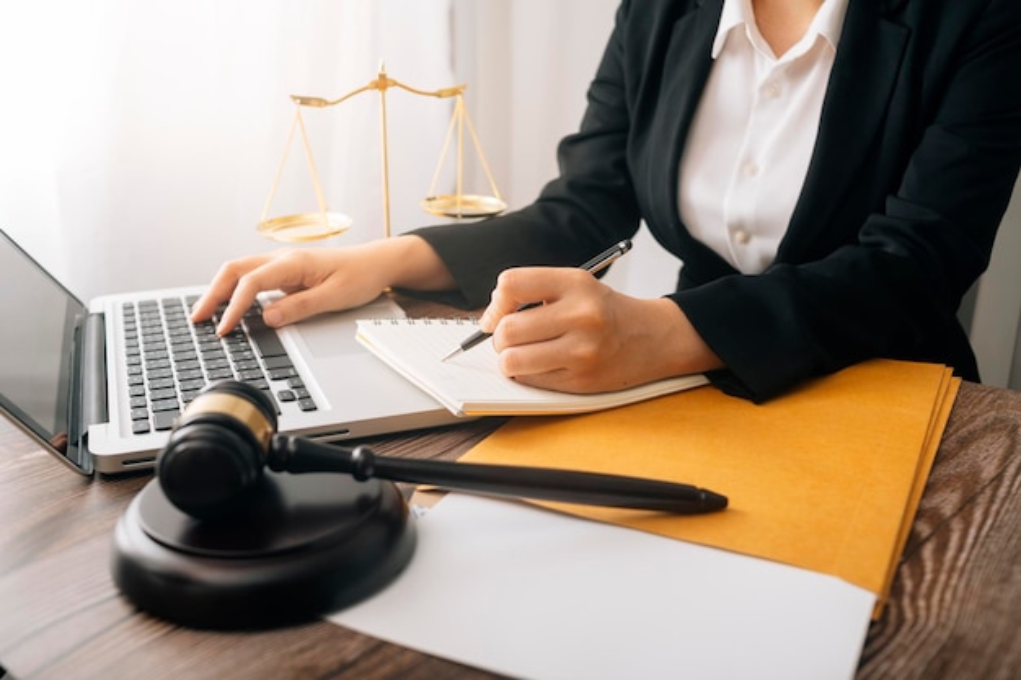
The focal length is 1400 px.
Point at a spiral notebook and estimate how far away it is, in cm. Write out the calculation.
Position in the image: (483, 374)
Endpoints: (359, 341), (705, 384)
Size in the image = √((705 - 359)² + (384 - 341)²) = 349 px
Real size ≈ 20.1 cm
Depth = focal length · real size / size in the image = 1400 · 20.1 / 349 = 80.6 cm
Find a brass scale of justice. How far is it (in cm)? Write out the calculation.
Position in the image: (431, 203)
Endpoints: (268, 196), (480, 147)
Size in the image = √((480 - 268)² + (196 - 147)²) = 218 px
Real size ≈ 18.1 cm
Depth = focal length · real size / size in the image = 1400 · 18.1 / 218 = 116.2 cm
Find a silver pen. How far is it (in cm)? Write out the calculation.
Position in the image: (587, 266)
Endpoints: (441, 359), (630, 242)
Size in the image = √((630 - 441)² + (359 - 242)²) = 222 px
Real size ≈ 13.8 cm
Depth = focal length · real size / size in the image = 1400 · 13.8 / 222 = 87.0 cm
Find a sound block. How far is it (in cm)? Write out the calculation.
Position in the image: (265, 553)
Endpoints: (114, 573), (415, 534)
Size in the image = √((415 - 114)² + (573 - 534)²) = 304 px
Real size ≈ 13.5 cm
Depth = focal length · real size / size in the image = 1400 · 13.5 / 304 = 62.2 cm
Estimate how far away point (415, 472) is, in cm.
66.1
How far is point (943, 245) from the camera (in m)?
0.91
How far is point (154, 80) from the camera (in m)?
1.27
